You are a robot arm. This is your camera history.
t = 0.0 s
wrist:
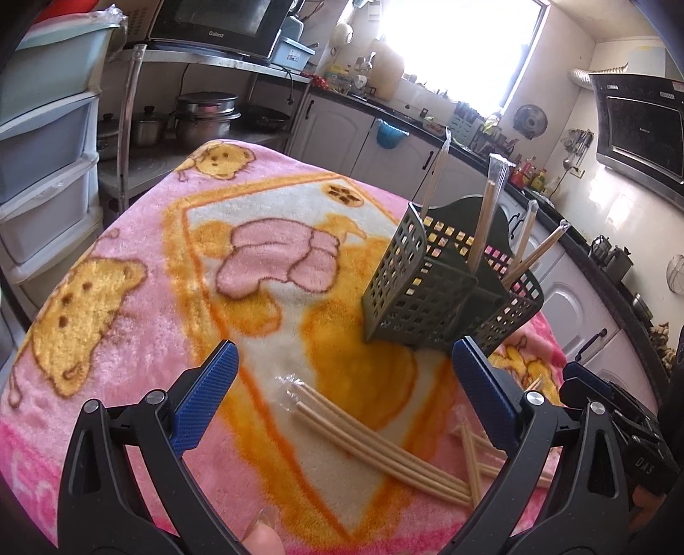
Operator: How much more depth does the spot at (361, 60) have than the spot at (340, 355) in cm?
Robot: Approximately 105.9 cm
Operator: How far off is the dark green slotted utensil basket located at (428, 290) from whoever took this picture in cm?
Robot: Approximately 21.8 cm
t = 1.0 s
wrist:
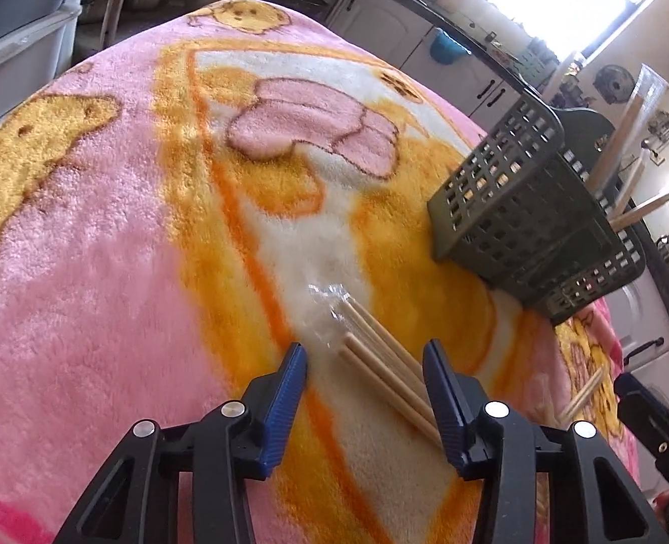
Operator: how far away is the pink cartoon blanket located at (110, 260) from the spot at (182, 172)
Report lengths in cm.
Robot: Approximately 6.1 cm
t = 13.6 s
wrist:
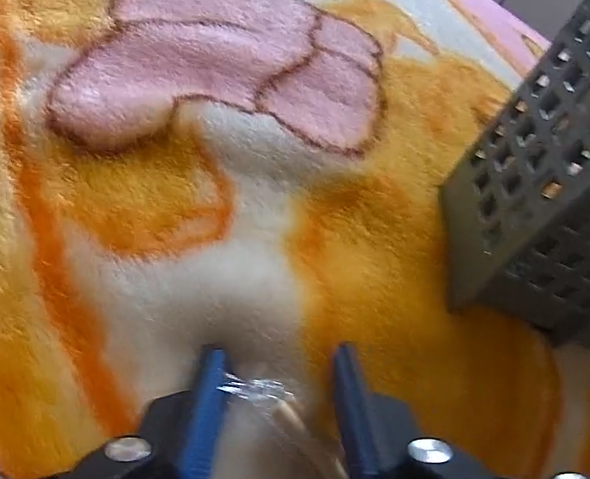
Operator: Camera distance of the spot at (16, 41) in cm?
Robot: Approximately 15.0 cm
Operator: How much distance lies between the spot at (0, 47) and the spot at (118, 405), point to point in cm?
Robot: Approximately 14.1 cm
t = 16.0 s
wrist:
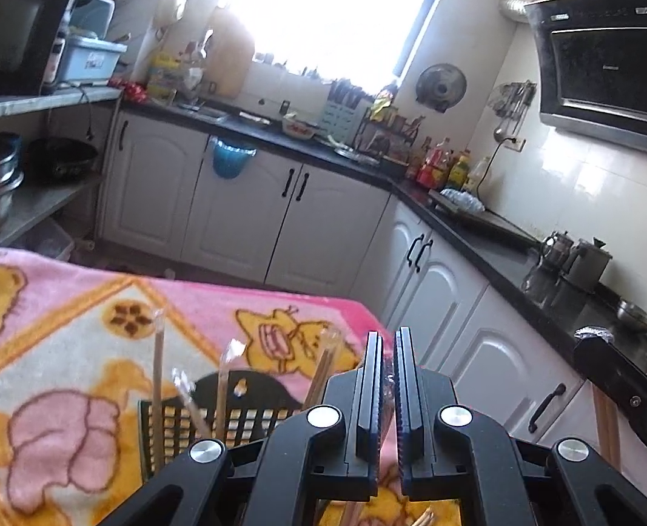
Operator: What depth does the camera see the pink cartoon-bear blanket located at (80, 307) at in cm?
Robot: Approximately 48.4 cm
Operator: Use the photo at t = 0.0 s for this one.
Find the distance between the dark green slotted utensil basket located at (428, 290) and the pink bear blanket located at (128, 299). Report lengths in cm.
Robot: Approximately 26.8 cm
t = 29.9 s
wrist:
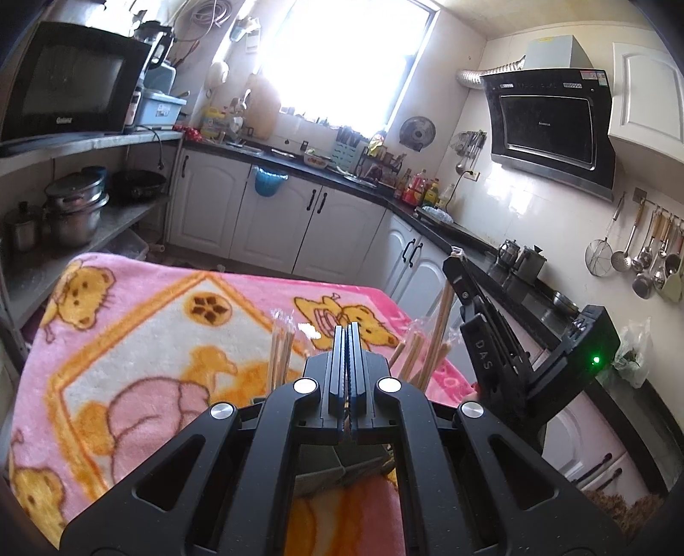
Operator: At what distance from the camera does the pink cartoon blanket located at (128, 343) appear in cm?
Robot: Approximately 28.0 cm
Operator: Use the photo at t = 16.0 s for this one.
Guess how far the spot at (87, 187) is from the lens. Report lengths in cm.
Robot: Approximately 124.3 cm
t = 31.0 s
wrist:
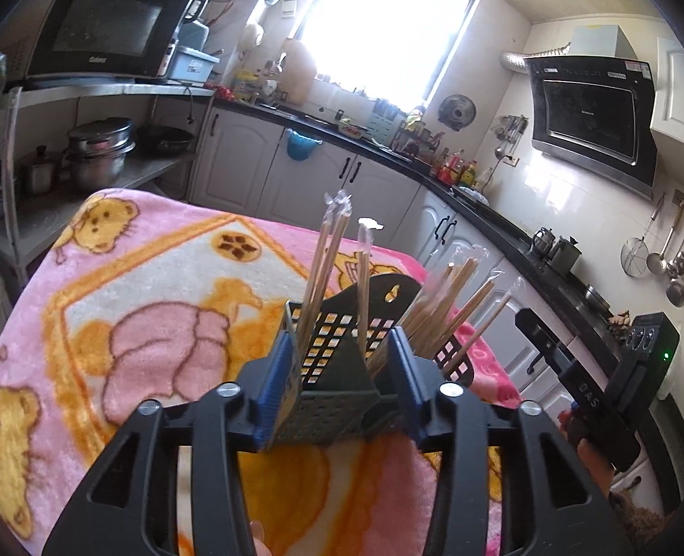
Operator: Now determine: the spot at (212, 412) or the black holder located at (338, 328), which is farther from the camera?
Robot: The black holder located at (338, 328)
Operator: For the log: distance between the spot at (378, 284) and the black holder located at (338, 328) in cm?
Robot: Approximately 5.5 cm
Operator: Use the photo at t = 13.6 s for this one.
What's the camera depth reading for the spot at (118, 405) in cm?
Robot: Approximately 10.1 cm
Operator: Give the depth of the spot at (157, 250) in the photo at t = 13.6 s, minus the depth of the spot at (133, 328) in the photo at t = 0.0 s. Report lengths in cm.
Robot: -3.6 cm
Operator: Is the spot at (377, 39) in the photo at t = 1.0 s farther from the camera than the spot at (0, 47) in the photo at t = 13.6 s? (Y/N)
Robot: Y
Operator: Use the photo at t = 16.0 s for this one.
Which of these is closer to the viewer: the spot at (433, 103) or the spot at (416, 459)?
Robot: The spot at (416, 459)
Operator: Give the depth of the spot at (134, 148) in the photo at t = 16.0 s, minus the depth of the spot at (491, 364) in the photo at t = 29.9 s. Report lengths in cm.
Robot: 123.9 cm
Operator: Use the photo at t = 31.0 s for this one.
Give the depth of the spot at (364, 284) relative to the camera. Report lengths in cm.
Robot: Approximately 19.3 cm
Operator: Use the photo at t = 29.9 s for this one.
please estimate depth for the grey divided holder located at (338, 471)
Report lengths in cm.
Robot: Approximately 16.9 cm
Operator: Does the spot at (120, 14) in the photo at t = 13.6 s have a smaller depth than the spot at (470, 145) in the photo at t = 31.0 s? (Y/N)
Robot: Y
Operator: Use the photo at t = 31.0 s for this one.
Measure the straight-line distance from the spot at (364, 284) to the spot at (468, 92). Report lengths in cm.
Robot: Approximately 224.3 cm
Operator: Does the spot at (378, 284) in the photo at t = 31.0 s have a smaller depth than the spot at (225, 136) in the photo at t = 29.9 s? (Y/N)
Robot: Y
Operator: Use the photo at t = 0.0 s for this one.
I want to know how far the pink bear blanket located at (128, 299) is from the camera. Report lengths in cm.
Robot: Approximately 17.9 cm
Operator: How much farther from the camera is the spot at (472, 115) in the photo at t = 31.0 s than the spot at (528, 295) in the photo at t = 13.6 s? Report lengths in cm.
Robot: 152.4 cm
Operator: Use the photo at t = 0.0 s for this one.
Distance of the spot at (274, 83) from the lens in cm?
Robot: Approximately 125.9 cm
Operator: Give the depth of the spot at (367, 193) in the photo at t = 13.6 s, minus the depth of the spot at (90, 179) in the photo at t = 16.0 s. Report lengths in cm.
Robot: -108.0 cm
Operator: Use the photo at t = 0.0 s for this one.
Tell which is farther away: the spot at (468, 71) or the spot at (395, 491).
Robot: The spot at (468, 71)
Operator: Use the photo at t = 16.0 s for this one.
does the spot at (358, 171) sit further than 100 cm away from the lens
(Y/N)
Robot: Y
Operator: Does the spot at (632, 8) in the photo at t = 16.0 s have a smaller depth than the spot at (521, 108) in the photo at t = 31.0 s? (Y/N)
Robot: Y
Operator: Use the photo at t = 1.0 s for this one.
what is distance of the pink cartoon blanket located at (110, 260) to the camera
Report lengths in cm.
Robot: Approximately 10.1 cm
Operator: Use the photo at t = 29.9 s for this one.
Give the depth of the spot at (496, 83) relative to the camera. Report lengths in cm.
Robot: Approximately 102.1 cm
